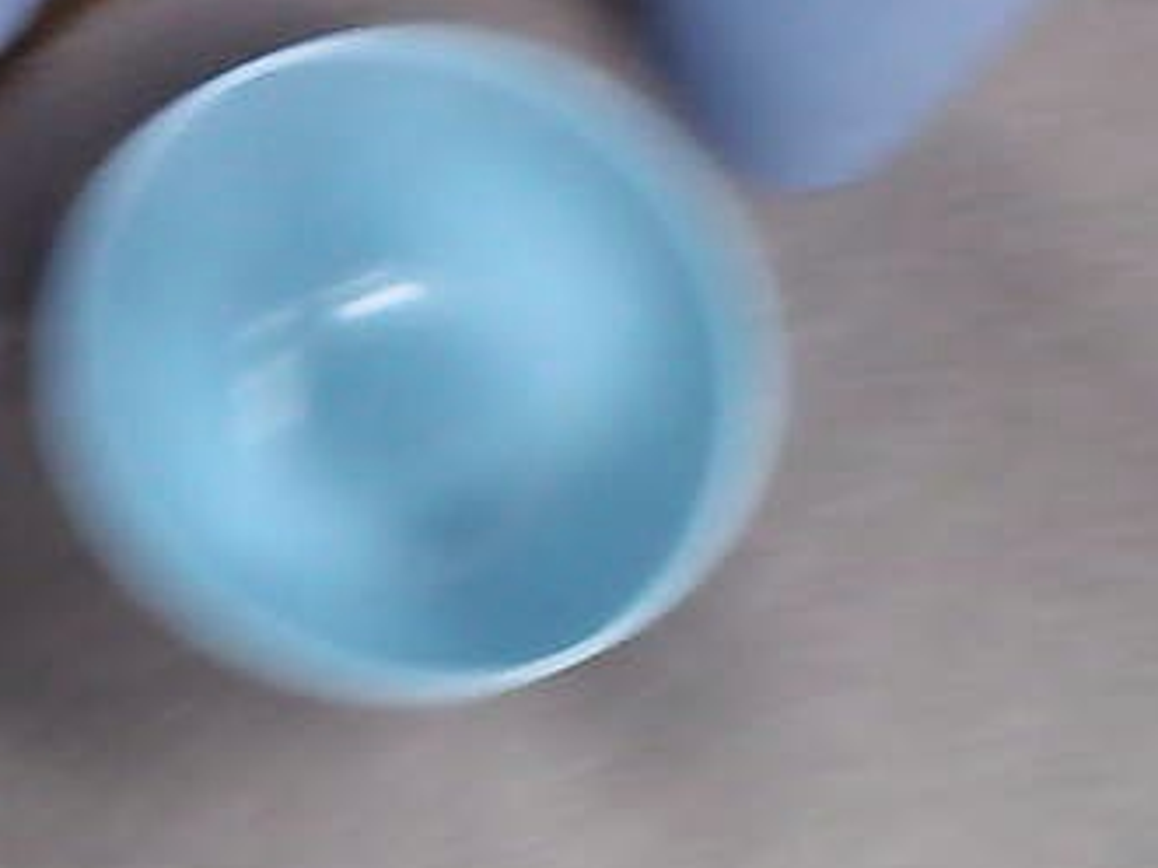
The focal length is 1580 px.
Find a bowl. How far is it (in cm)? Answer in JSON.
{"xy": [400, 365], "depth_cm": 31.8}
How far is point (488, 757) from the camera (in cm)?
31.9
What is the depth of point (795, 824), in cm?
31.9
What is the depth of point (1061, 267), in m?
0.340
